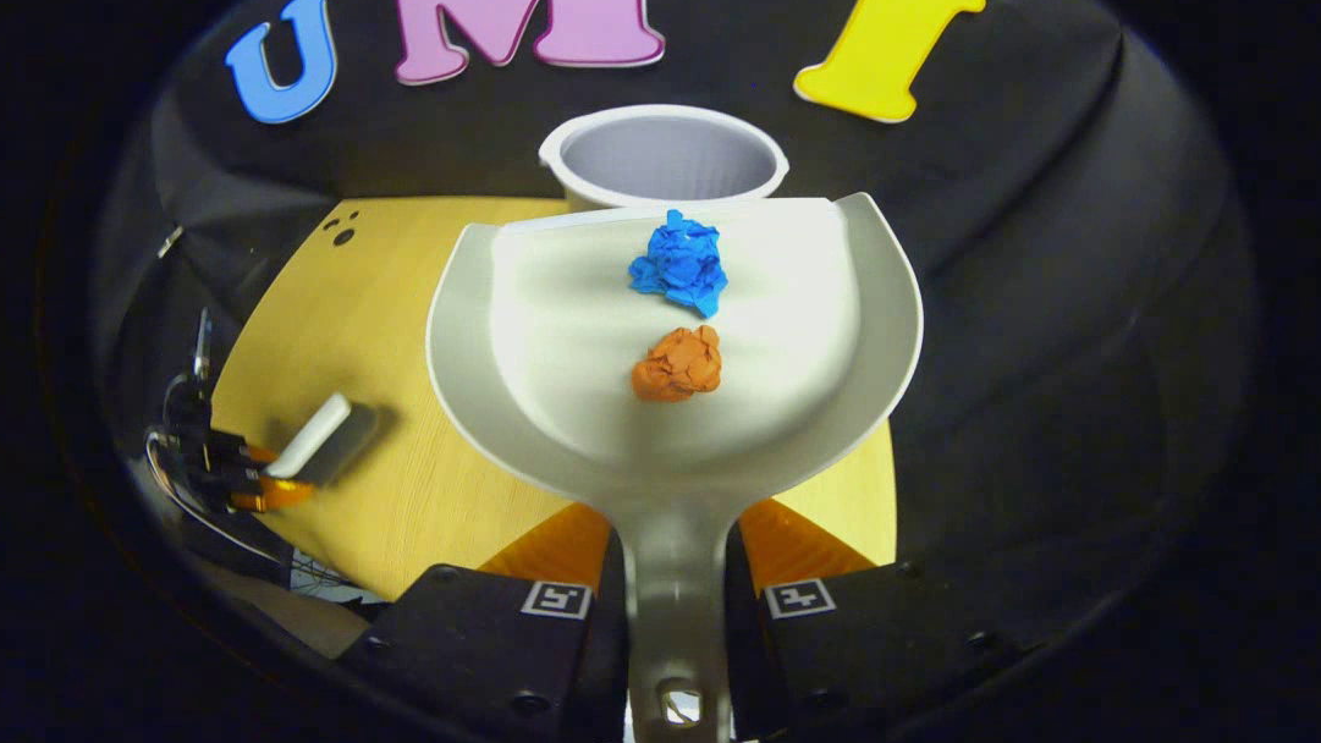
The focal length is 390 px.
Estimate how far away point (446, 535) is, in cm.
29.5
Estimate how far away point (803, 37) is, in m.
0.30
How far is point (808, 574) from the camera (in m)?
0.07
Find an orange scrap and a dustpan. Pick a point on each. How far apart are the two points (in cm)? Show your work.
Orange scrap: at (678, 372), depth ≈ 17.2 cm
Dustpan: at (543, 329), depth ≈ 20.1 cm
Difference in the image plane ≈ 7.5 cm
Depth difference = 20.1 − 17.2 = 2.9 cm
Straight-line distance = √(difference in the image plane² + depth difference²) = √(7.5² + 2.9²) = 8.0 cm
